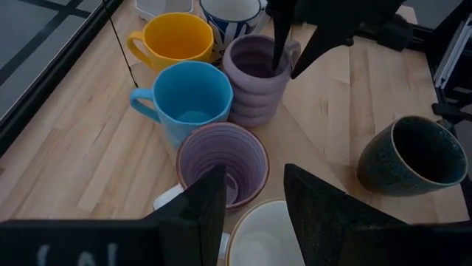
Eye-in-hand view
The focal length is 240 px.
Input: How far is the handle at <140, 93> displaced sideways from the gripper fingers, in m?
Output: 0.122 meters left
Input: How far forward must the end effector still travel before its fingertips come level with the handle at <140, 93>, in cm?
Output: 17.4 centimeters
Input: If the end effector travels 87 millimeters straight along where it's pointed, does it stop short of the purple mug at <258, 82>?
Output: yes
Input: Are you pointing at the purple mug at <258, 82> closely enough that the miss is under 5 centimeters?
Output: yes
